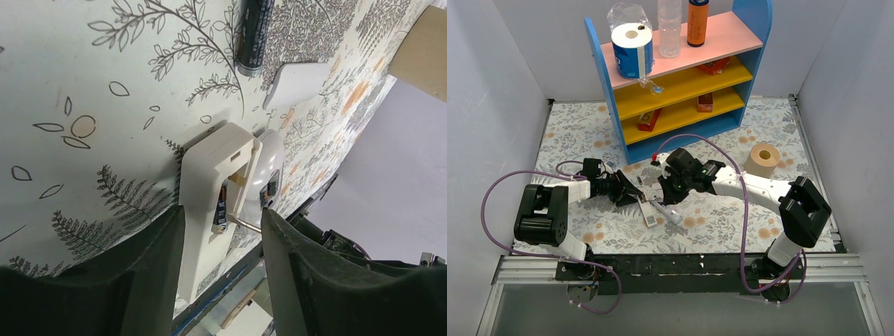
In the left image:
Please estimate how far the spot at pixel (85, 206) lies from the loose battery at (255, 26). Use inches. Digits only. 3.4
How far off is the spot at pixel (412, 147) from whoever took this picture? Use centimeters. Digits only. 72.1
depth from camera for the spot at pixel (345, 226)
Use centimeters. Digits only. 86.3
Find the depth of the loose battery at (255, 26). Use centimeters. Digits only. 11.0
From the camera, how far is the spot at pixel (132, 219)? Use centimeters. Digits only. 13.3
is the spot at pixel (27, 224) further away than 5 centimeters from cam yes
